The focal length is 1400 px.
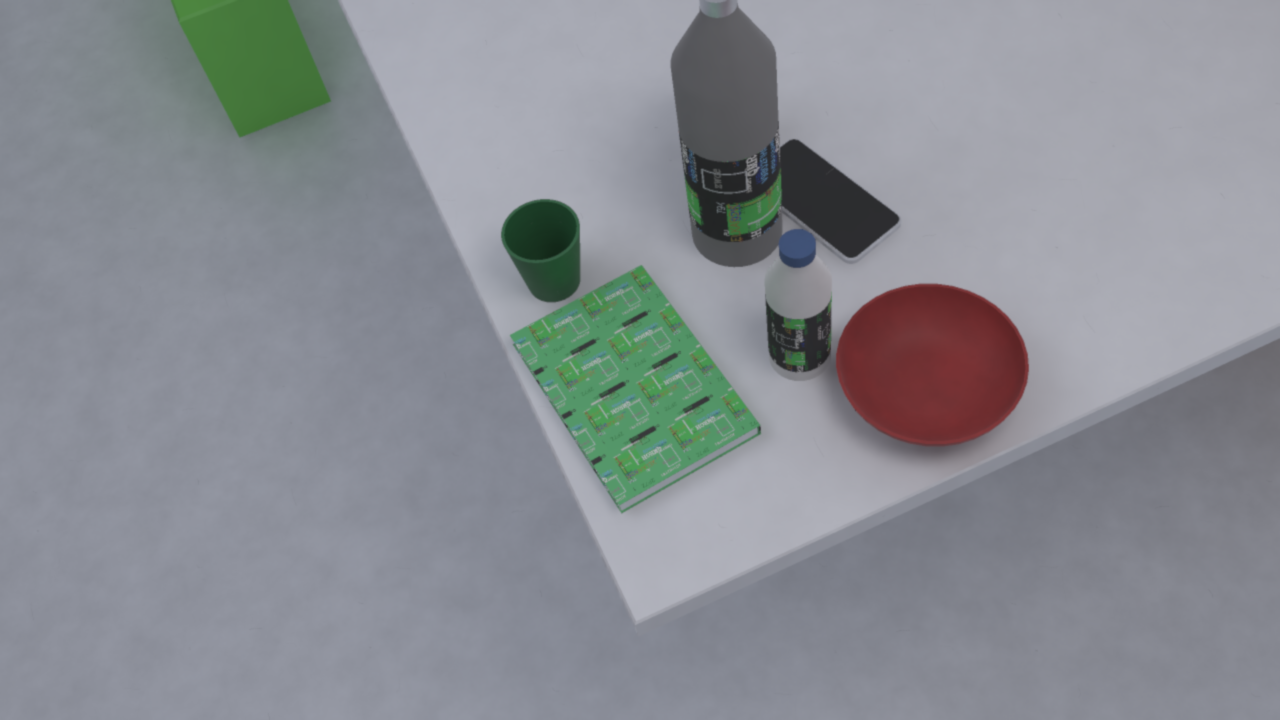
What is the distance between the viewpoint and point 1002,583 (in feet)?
5.851

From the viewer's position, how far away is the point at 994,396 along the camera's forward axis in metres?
1.218

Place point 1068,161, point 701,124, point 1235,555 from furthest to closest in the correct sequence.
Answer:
point 1235,555 → point 1068,161 → point 701,124

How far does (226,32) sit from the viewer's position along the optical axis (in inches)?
85.17

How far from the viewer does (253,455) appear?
2.006 metres

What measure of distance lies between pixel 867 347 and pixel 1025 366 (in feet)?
0.457

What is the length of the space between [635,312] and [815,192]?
0.723ft

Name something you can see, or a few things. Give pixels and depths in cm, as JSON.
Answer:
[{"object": "phone", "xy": [832, 204], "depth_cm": 135.2}, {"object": "bottle", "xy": [798, 308], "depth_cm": 116.3}]

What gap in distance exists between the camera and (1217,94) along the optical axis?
54.45 inches

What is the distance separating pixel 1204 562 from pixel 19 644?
5.112ft

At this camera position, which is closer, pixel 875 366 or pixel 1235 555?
pixel 875 366

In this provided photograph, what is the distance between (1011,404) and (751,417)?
0.221 m

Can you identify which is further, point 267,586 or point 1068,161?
point 267,586

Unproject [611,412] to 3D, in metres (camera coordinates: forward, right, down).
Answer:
(1.245, -0.025, 0.047)

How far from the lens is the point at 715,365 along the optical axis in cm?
126.1

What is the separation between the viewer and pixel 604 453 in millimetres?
1224

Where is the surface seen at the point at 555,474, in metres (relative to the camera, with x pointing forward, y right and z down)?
(1.937, -0.117, 0.158)

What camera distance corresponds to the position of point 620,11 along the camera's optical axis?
5.033 ft
